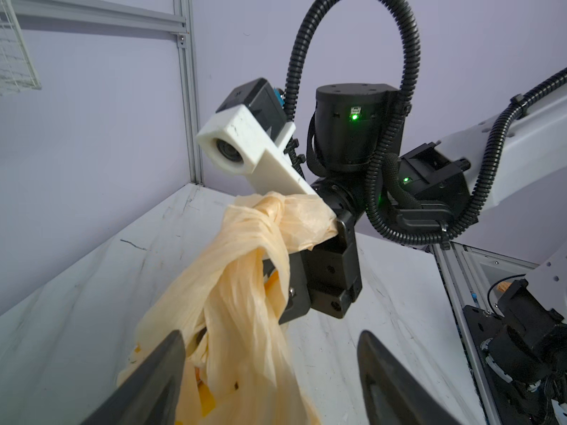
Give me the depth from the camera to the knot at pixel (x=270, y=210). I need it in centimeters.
about 12.7 cm

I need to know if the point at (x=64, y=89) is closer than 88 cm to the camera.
yep

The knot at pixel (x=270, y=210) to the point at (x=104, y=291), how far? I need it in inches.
about 17.1 in

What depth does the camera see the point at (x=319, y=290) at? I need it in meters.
about 0.168 m

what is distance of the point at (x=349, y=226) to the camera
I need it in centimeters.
about 15.3 cm

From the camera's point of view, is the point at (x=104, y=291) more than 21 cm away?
yep

